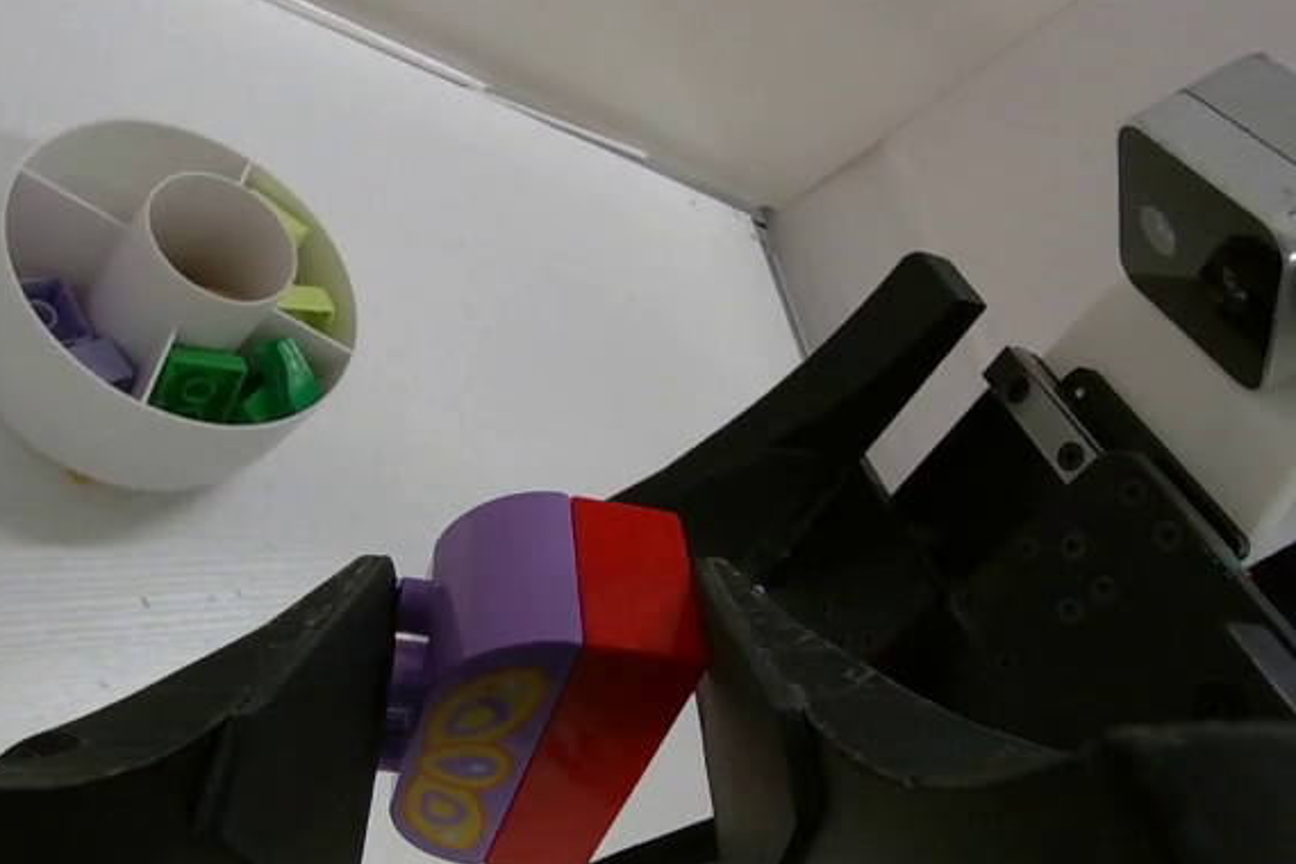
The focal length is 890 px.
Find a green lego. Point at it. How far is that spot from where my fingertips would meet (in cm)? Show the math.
Where the fingertips would meet: at (539, 576), depth ≈ 14.9 cm
Green lego: at (201, 380), depth ≈ 36.8 cm
Ahead = object depth - fingertip depth = 36.8 - 14.9 = 21.9 cm
Right of the fingertips ≈ -14.9 cm
Down from the fingertips ≈ -5.7 cm
Total distance = √(ahead² + right² + down²) = √(21.9² + (-14.9)² + (-5.7)²) = 27.1 cm
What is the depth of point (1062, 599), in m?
0.17
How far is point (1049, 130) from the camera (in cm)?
85.1
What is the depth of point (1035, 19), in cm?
85.1
